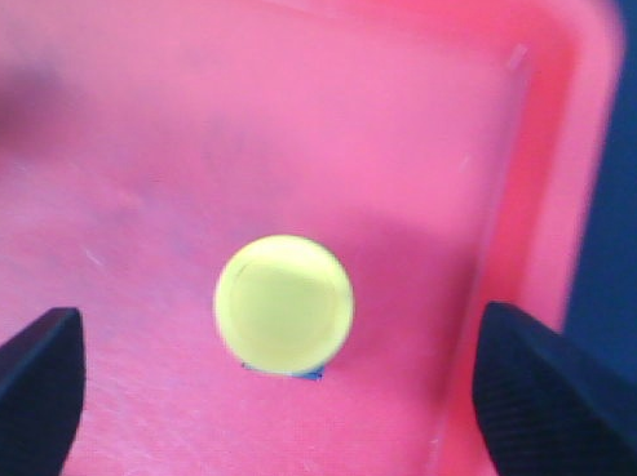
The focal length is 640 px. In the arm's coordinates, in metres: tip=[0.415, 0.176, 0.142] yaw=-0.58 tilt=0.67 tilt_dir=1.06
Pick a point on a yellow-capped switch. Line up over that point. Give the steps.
Yellow-capped switch: pixel (283, 303)
Where the gripper would land: (291, 365)
Gap right in the image: about -0.003 m
Gap up in the image: about 0.017 m
Image right, in the arm's axes = (cos(yaw), sin(yaw)) = (cos(-0.58), sin(-0.58)) = (0.836, -0.548)
Image up, in the arm's axes = (-sin(yaw), cos(yaw)) = (0.548, 0.836)
Move = gap right * image right + gap up * image up = -0.003 * (0.836, -0.548) + 0.017 * (0.548, 0.836) = (0.007, 0.016) m
Goal = tip + move = (0.415, 0.176) + (0.007, 0.016) = (0.422, 0.192) m
Distance to move = sqrt(0.007^2 + 0.016^2) = 0.017 m
Lined up before the move (within 0.02 m)? 0.017 < 0.02, so yes
